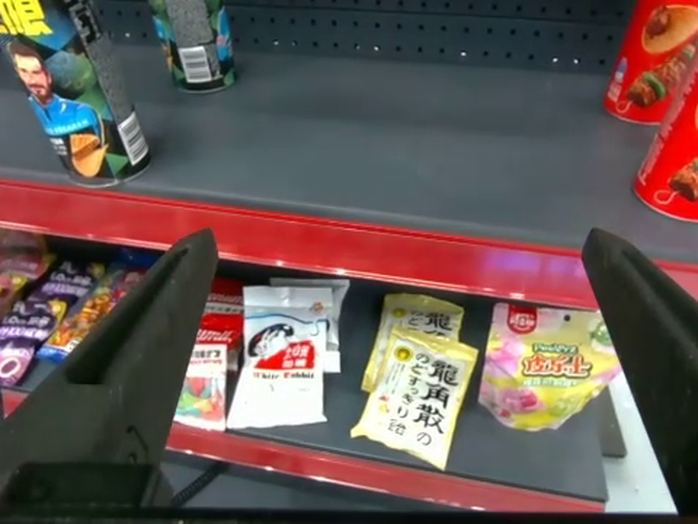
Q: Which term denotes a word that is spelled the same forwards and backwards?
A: A palindrome
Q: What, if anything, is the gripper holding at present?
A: Nothing
Q: Estimate, in the real 3D scene, the distance from the green-blue can @ (79, 95) to pixel (492, 131). Report lengths in cm. A rough figure will do.
A: Straight-line distance, the green-blue can @ (79, 95) to pixel (492, 131): 33 cm.
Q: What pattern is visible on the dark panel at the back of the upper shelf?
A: Rows of small holes
Q: Under 49 cm from the camera, the green-blue can @ (79, 95)? True or false?
A: True.
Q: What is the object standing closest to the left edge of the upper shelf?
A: It is a dark cylindrical can with a picture of a bearded man in blue.
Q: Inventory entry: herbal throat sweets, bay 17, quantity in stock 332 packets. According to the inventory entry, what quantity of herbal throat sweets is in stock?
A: 332 packets
